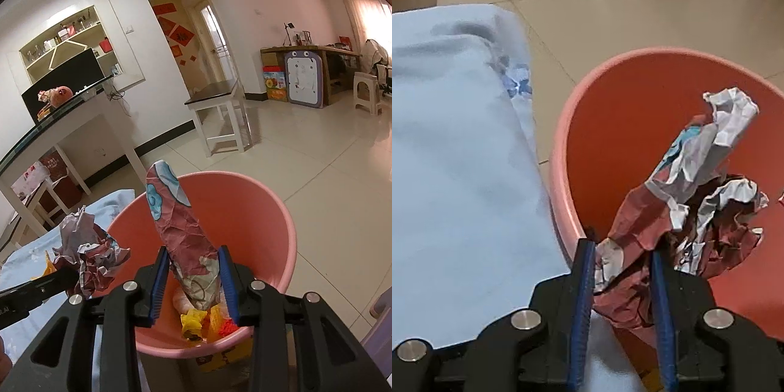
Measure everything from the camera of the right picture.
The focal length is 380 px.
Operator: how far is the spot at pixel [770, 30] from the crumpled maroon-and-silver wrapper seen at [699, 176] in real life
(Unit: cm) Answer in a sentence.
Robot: They're about 174.7 cm apart.
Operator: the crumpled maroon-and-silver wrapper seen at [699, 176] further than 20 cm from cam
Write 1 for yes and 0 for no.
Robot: 0
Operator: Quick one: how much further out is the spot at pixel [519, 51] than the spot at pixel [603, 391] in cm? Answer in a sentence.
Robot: I'd say 11.9 cm.
